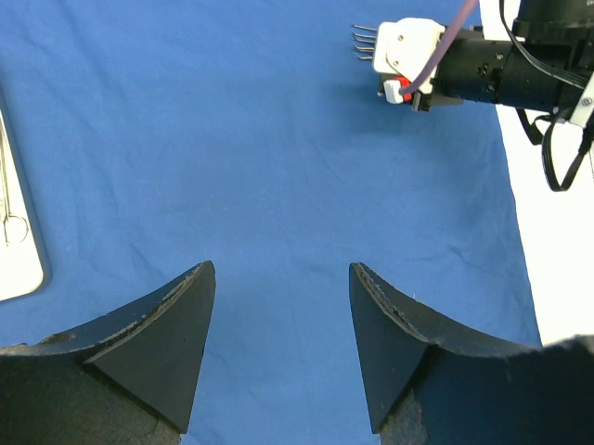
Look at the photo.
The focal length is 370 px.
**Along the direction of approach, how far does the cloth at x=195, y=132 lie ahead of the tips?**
The cloth at x=195, y=132: 0.220 m.

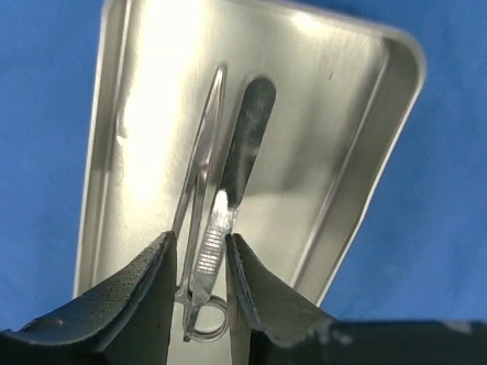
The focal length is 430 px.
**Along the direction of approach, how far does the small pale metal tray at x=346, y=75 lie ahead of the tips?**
The small pale metal tray at x=346, y=75: 0.040 m.

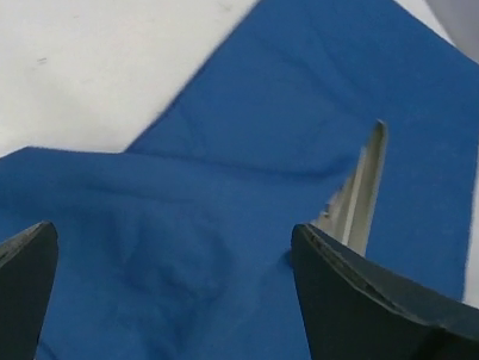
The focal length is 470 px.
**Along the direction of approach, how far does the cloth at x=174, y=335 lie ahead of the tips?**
The cloth at x=174, y=335: 0.076 m.

